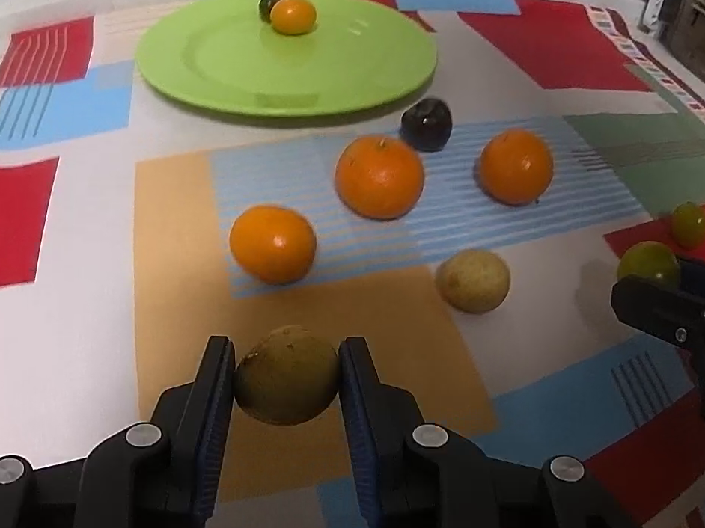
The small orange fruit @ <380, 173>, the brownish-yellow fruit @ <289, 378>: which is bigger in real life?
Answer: The small orange fruit
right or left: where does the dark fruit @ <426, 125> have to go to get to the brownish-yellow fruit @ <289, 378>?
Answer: Left
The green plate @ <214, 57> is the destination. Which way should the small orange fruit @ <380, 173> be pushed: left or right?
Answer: Left
